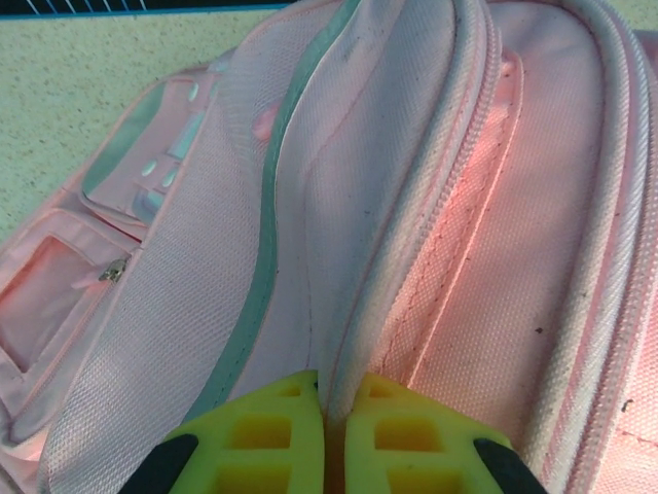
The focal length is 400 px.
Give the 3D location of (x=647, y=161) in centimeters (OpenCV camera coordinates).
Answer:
(7.0, -1.9, 8.7)

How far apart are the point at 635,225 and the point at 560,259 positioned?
1.6cm

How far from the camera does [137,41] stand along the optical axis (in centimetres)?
41.0

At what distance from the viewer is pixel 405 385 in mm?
87

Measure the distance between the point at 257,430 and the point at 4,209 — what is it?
15.53 inches

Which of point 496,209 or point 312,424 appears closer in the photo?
point 312,424

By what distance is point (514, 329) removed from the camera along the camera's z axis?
0.09 m

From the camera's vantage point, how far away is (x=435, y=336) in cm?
9.0

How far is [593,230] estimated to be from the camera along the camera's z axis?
0.09 metres

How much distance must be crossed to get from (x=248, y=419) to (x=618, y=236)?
3.27 inches

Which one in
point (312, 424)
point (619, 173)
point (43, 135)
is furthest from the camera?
point (43, 135)

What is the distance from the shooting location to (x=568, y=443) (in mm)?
76

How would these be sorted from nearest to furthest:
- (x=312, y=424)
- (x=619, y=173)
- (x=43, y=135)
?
(x=312, y=424)
(x=619, y=173)
(x=43, y=135)

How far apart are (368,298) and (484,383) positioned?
0.105ft

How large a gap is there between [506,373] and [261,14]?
18.14 inches

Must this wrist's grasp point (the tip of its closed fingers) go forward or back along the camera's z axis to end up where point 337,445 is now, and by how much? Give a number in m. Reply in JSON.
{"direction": "back", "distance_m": 0.023}

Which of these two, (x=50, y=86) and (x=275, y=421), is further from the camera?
(x=50, y=86)

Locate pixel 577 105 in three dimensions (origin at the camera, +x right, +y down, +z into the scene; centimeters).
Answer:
(6.4, -3.6, 10.2)

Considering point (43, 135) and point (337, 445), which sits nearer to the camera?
point (337, 445)

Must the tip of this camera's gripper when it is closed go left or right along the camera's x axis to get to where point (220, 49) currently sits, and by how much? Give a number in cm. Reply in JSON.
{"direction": "left", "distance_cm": 11.4}

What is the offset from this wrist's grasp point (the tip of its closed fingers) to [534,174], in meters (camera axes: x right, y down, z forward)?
(0.050, -0.052, 0.006)

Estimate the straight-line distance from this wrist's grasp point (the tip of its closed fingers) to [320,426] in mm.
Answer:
28

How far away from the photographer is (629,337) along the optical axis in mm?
78

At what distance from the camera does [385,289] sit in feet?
0.26

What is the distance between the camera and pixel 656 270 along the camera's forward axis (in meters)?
0.08

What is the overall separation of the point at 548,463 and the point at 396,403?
0.03 m

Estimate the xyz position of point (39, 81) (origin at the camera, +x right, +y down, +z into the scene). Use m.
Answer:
(-0.284, -0.161, 0.388)
